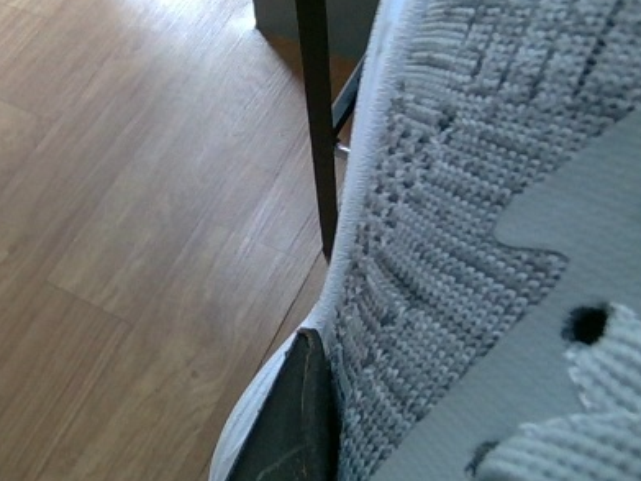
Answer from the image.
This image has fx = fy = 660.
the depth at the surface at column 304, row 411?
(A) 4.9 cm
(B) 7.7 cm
(B)
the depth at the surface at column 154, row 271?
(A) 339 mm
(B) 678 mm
(B)
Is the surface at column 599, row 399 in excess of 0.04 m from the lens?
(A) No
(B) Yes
(B)
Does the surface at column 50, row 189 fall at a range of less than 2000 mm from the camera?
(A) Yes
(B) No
(A)
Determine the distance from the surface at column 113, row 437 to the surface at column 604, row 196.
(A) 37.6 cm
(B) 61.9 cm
(B)
